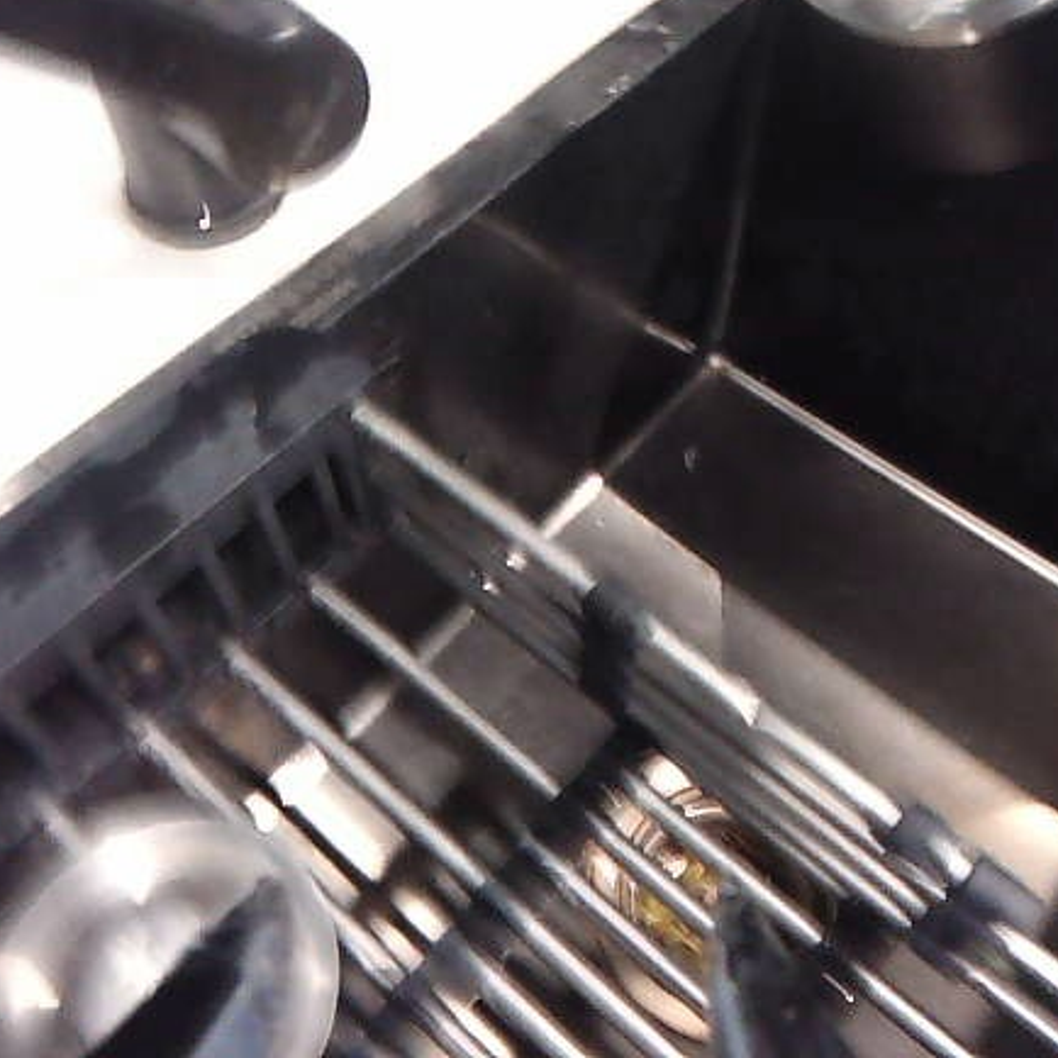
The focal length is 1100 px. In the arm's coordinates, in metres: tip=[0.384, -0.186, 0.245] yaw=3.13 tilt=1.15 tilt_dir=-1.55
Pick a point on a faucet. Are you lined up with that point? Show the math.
Faucet: at (235, 96)
Spot straight below the gripper: below the image
Error right in the image ≈ -0.077 m
Error up in the image ≈ 0.183 m
Image right, in the arm's axes = (cos(yaw), sin(yaw)) = (cos(3.13), sin(3.13)) = (-1.000, 0.012)
Image up, in the arm's axes = (-sin(yaw), cos(yaw)) = (-0.012, -1.000)
Move = error right * image right + error up * image up = -0.077 * (-1.000, 0.012) + 0.183 * (-0.012, -1.000) = (0.075, -0.184) m
Goal = tip + move = (0.384, -0.186) + (0.075, -0.184) = (0.459, -0.370) m
Length of the move = sqrt(0.075^2 + (-0.184)^2) = 0.199 m
Lined up (within 0.02 m)? 0.199 >= 0.02, so no
